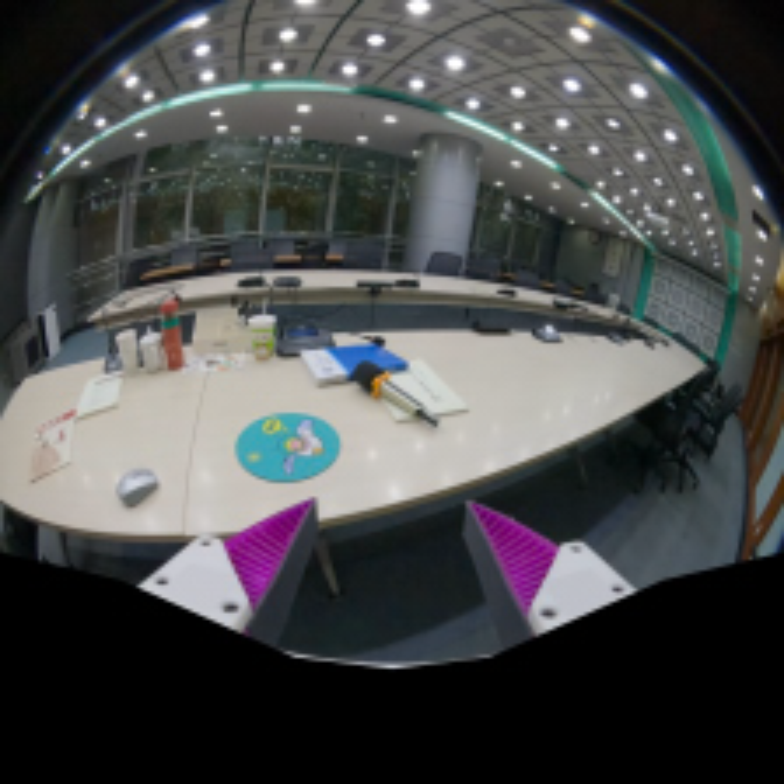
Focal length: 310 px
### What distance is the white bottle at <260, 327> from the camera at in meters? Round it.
0.86 m

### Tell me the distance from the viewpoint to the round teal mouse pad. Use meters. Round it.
0.59 m

